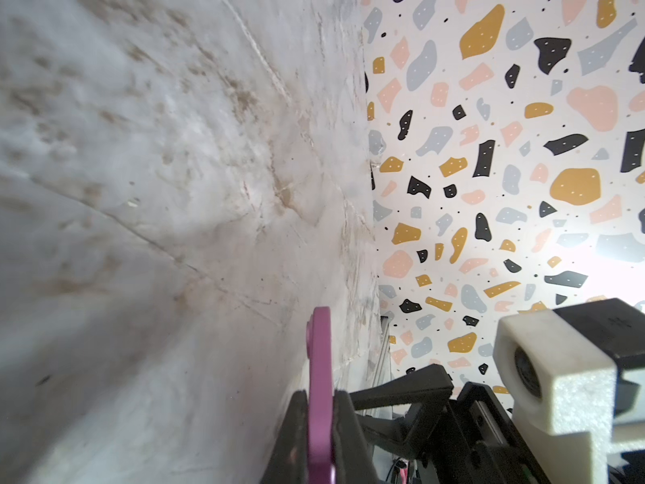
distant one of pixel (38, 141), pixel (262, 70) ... Pixel (262, 70)
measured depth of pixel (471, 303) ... 52.1 centimetres
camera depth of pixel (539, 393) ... 10.1 centimetres
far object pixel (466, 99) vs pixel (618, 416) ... Pixel (466, 99)
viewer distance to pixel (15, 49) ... 7.0 centimetres
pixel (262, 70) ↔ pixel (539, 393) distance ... 20.0 centimetres
